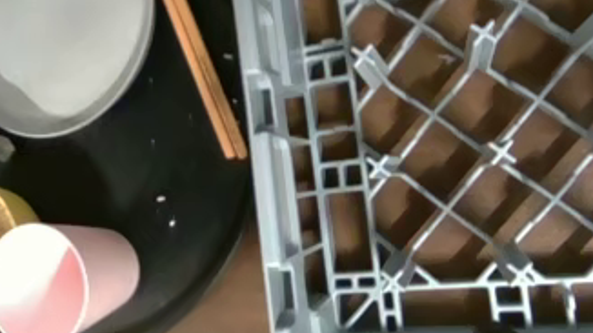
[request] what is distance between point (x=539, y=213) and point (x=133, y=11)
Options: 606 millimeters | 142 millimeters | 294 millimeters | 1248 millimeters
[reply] 294 millimeters
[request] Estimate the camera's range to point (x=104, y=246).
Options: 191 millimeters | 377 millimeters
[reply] 377 millimeters
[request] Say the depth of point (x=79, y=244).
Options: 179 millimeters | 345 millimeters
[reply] 345 millimeters
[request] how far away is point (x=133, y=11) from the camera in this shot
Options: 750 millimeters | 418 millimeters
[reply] 418 millimeters
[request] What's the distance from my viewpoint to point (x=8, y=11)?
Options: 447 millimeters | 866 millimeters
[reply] 447 millimeters
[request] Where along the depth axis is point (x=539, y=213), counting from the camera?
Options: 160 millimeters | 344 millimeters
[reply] 344 millimeters
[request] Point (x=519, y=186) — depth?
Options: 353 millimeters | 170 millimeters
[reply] 353 millimeters
